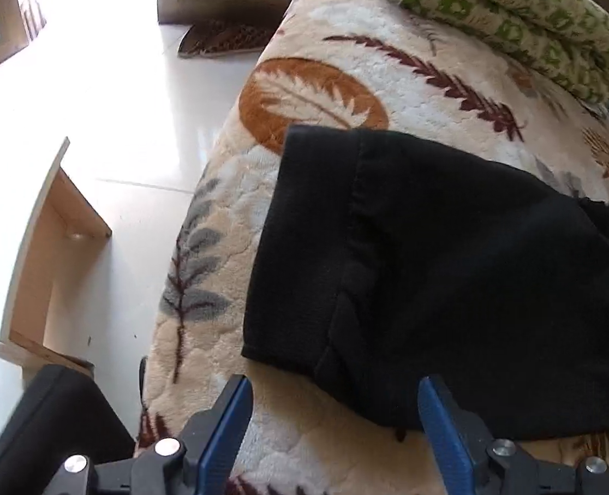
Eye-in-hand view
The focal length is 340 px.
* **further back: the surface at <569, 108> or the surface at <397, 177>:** surface at <569, 108>
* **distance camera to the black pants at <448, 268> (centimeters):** 16
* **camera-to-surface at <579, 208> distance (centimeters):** 19
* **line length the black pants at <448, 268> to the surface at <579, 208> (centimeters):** 14
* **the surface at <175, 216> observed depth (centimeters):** 65
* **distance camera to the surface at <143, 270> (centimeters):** 59
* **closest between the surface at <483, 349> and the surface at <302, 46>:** surface at <483, 349>
